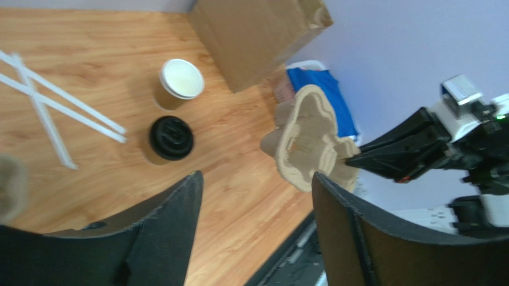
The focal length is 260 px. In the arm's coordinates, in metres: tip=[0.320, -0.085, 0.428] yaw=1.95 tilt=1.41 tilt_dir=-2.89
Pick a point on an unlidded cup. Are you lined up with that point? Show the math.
Unlidded cup: pixel (181, 78)
Where the gripper would land if lowered straight down: (113, 246)
Gap right in the image ≈ 0.029 m
Gap up in the image ≈ 0.321 m
Image right, in the arm's axes = (cos(yaw), sin(yaw)) = (cos(1.95), sin(1.95)) = (-0.370, 0.929)
Image up, in the arm's axes = (-sin(yaw), cos(yaw)) = (-0.929, -0.370)
Move = gap right × image right + gap up × image up = 0.029 × (-0.370, 0.929) + 0.321 × (-0.929, -0.370) = (-0.309, -0.092) m
Target = tip + move = (0.320, -0.085) + (-0.309, -0.092) = (0.011, -0.177) m
Length of the move = √((-0.309)² + (-0.092)²) = 0.322 m
Lined up (within 0.02 m)? 0.322 ≥ 0.02, so no
